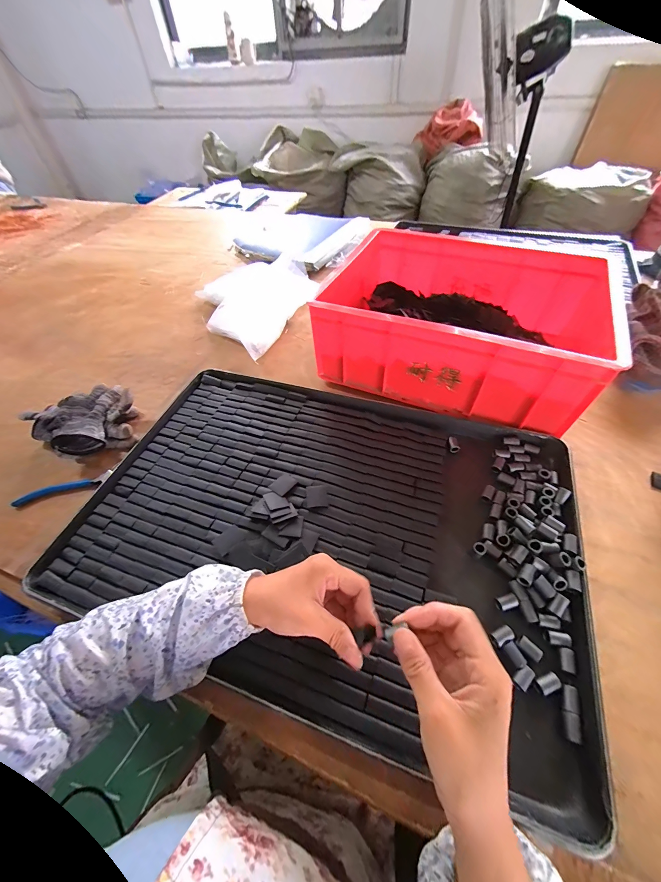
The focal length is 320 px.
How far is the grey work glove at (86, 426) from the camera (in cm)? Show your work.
Endpoints: (30, 435), (133, 400)
True size ≈ 17.3 cm
Apparent size = √((133 - 30)² + (435 - 400)²) = 109 px
Distance = focal length · true size / apparent size = 320 · 17.3 / 109 = 50.8 cm
